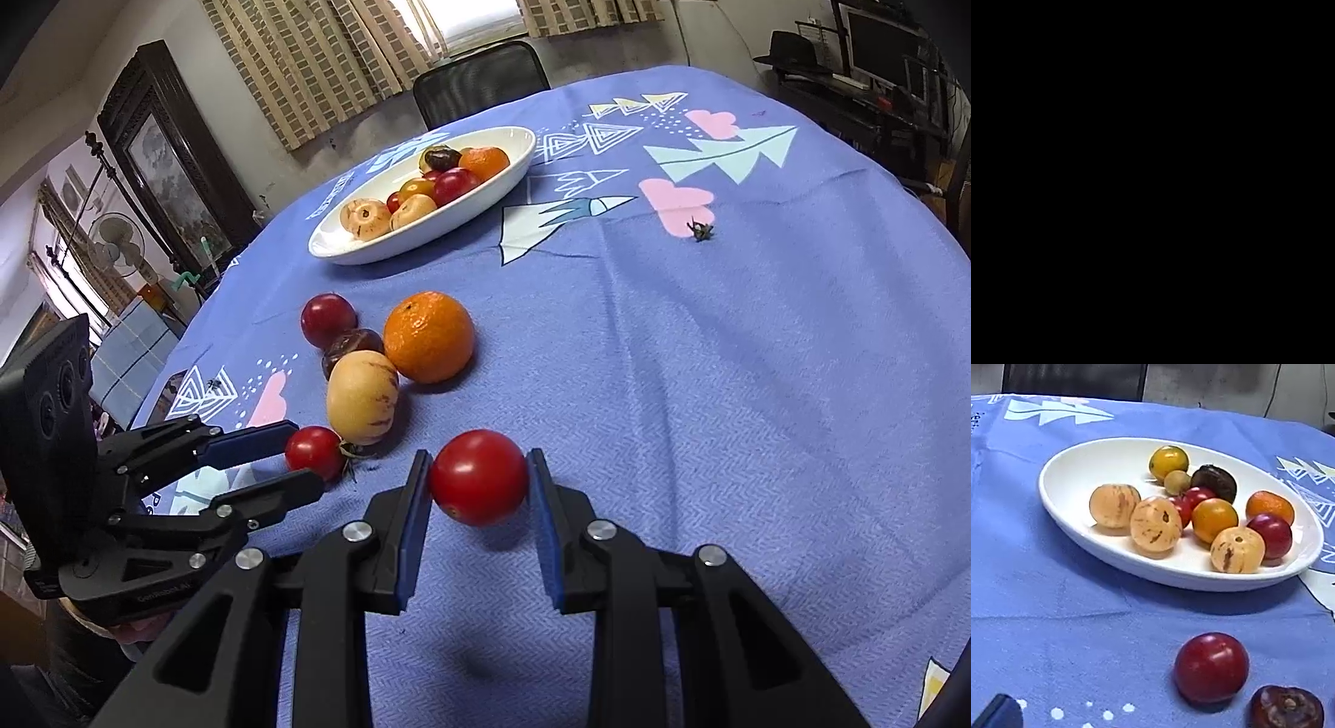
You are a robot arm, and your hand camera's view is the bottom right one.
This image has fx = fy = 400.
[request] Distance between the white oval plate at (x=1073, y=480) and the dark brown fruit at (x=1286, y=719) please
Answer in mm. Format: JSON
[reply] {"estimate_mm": 283}
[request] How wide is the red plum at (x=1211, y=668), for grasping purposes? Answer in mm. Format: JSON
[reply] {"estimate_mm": 41}
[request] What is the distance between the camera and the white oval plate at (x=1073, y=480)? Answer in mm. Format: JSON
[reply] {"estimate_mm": 362}
